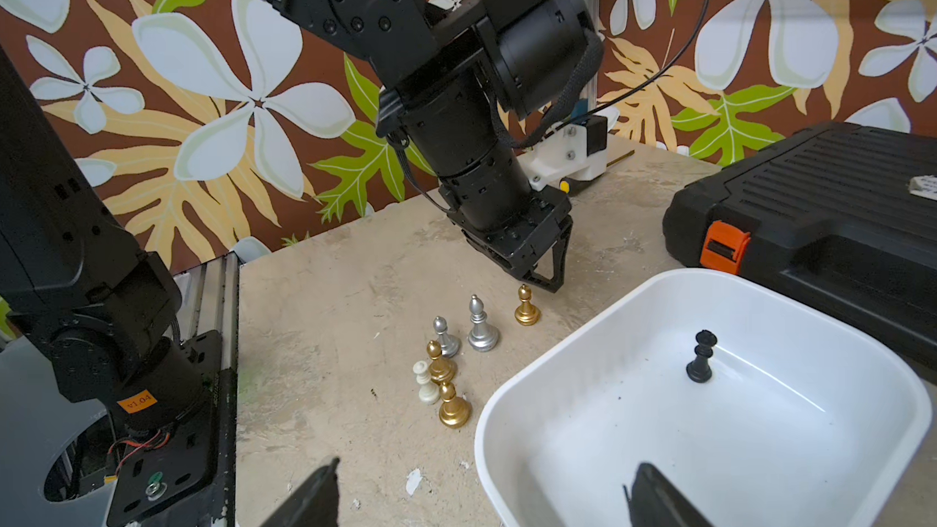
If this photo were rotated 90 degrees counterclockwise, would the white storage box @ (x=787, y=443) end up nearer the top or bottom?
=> top
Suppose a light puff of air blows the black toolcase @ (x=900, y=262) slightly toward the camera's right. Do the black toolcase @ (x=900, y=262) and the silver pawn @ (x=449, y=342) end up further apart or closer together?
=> further apart
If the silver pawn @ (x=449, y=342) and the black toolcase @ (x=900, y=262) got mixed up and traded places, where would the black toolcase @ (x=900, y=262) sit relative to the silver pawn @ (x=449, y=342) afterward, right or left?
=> left
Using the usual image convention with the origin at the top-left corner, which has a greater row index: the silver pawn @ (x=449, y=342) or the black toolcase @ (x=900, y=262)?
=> the silver pawn
